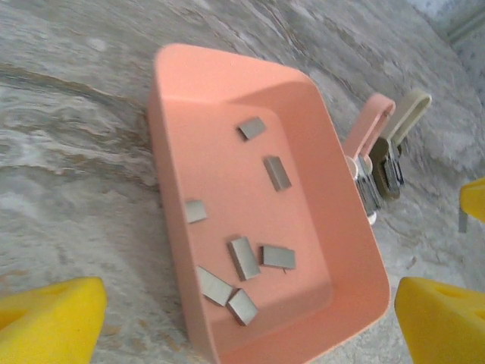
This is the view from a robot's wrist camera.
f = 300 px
(1) What tool-frame translation puts the tip on the pink tray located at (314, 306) in inches?
Solution: right: 1.8, down: 3.7, forward: 3.2
